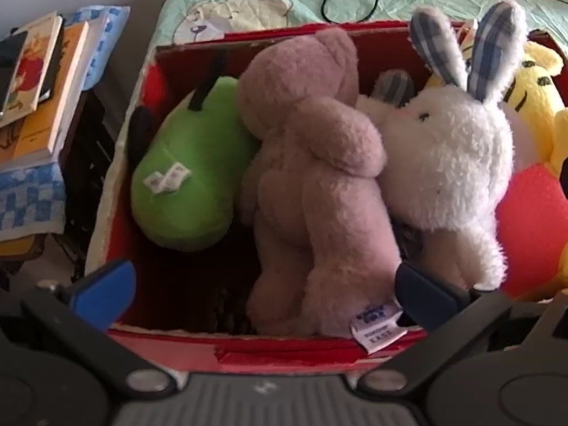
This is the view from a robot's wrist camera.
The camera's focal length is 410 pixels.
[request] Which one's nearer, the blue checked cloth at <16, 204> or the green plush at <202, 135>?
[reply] Pretty sure it's the green plush.
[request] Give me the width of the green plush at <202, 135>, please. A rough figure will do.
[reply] Something like 0.05 meters.
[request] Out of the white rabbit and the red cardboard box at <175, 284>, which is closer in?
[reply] The white rabbit, by the look of it.
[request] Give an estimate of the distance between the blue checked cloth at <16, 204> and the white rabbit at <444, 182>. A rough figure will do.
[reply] approx 0.42 meters
